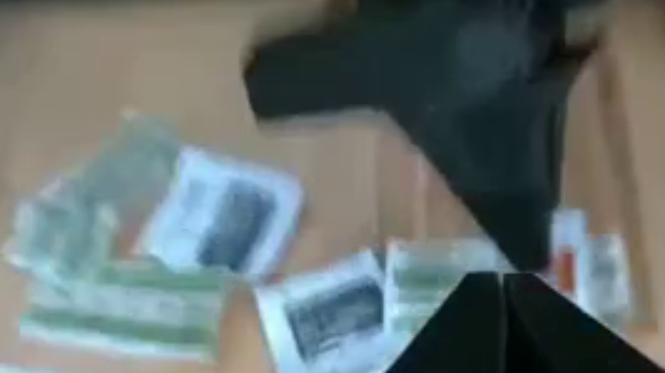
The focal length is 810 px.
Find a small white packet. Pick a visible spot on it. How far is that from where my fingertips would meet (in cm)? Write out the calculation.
Where the fingertips would meet: pixel (511, 299), depth: about 10.9 cm
Small white packet: pixel (322, 309), depth: about 29.1 cm
Ahead = object depth - fingertip depth = 29.1 - 10.9 = 18.2 cm
Right of the fingertips: about -5.0 cm
Down from the fingertips: about 3.5 cm
Distance = sqrt(ahead^2 + right^2 + down^2) = sqrt(18.2^2 + (-5.0)^2 + 3.5^2) = 19.2 cm
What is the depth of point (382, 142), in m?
0.329
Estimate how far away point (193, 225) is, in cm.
31.0
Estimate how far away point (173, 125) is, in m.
0.342
